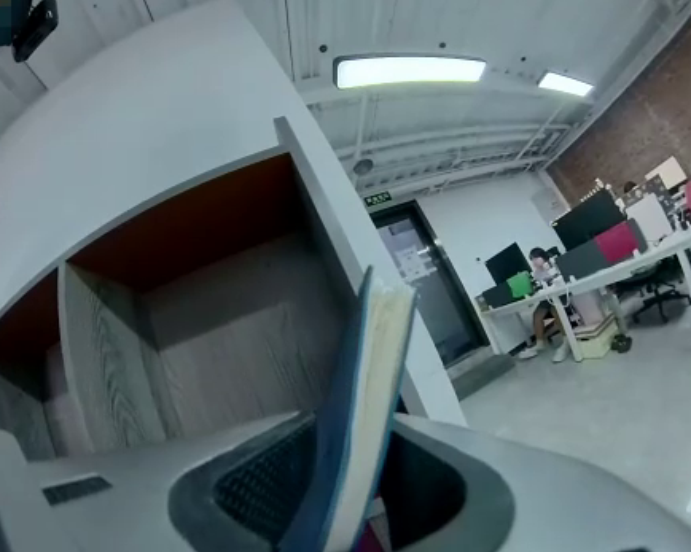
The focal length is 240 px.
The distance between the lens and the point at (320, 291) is 0.3 meters.
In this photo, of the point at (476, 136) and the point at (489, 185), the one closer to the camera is the point at (476, 136).
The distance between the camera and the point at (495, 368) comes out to 2.6 meters.
